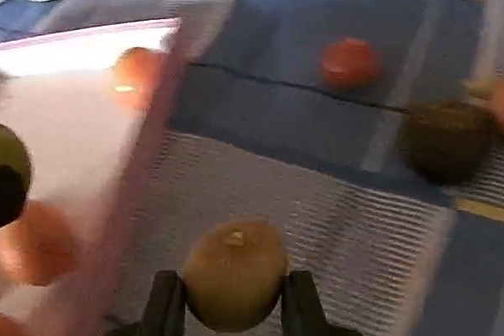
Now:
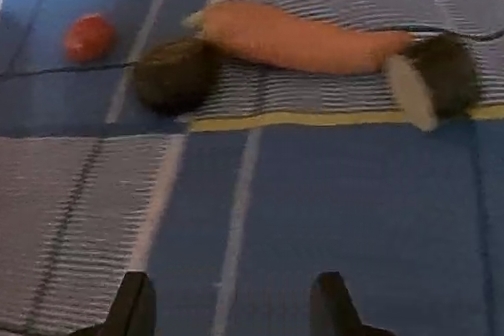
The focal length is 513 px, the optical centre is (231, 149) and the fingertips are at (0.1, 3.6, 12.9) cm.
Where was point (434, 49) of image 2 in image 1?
out of view
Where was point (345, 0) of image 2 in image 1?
out of view
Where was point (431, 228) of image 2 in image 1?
out of view
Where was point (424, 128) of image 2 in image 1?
out of view
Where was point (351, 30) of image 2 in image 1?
out of view
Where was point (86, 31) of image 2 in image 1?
[349, 57]
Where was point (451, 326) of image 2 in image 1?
out of view
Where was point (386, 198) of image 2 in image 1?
out of view
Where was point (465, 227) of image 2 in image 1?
out of view
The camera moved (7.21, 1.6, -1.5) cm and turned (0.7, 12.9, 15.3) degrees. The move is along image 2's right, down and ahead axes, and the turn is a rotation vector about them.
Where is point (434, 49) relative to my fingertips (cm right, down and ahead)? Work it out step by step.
Same point in image 1: out of view, so can't triangulate
Depth ≈ 18.3 cm
Right of the camera ≈ 7.8 cm
Down from the camera ≈ -3.8 cm
Offset = (right, down, depth) − fingertips = (7.8, -3.8, 18.3) − (0.1, 3.6, 12.9) = (7.7, -7.4, 5.4) cm
Between the fingers? no
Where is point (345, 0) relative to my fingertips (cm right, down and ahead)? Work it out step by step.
Same point in image 1: out of view, so can't triangulate
Depth ≈ 25.2 cm
Right of the camera ≈ 5.9 cm
Down from the camera ≈ -7.7 cm
Offset = (right, down, depth) − fingertips = (5.9, -7.7, 25.2) − (0.1, 3.6, 12.9) = (5.8, -11.3, 12.3) cm
Between the fingers? no
